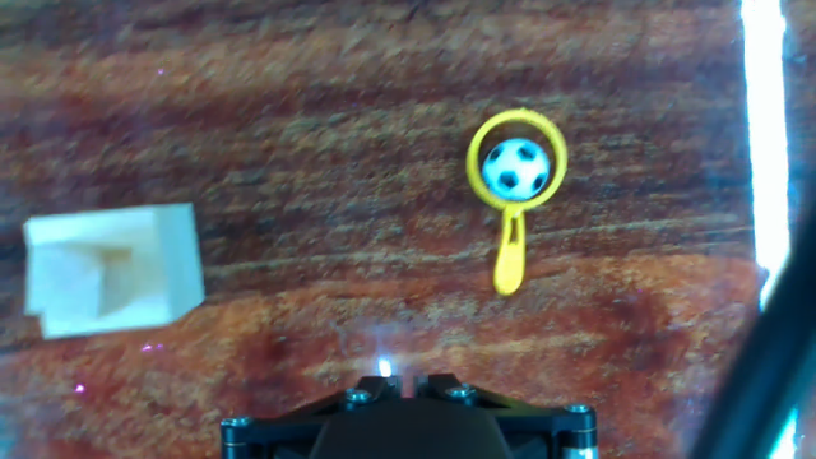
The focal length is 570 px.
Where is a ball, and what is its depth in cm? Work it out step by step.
Location: (517, 163)
Opposite edges: (482, 170), (548, 170)
Apparent size = 548 − 482 = 66 px
Physical size ≈ 3.9 cm
Distance = focal length × physical size ÷ apparent size = 570 × 3.9 ÷ 66 = 33.7 cm
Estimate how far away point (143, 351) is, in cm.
34.4
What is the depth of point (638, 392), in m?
0.367
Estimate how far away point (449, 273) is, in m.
0.353
